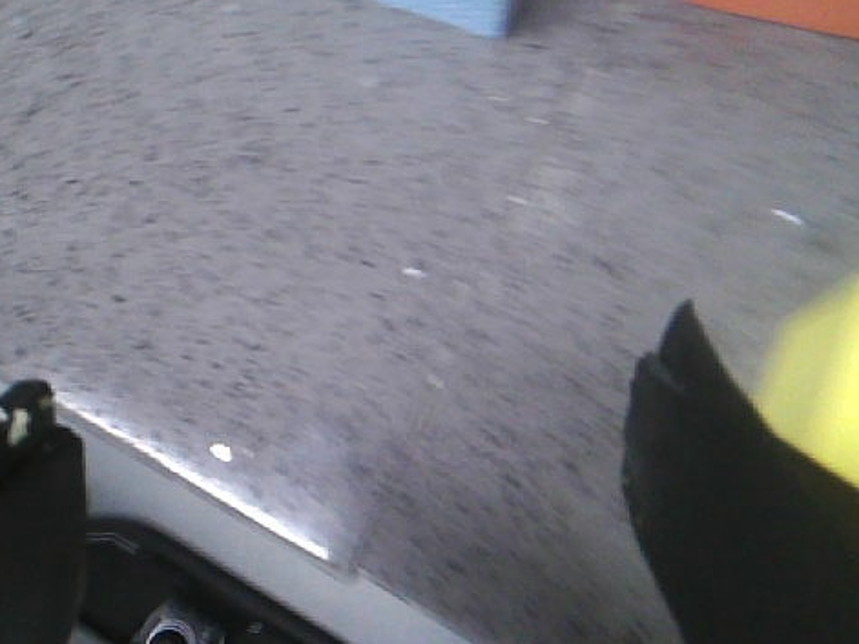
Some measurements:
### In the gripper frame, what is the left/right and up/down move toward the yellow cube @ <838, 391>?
It's 10.7 cm right and 3.9 cm down in the gripper's frame.

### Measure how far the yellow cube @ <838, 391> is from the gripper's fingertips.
Around 13.5 cm, I'd say.

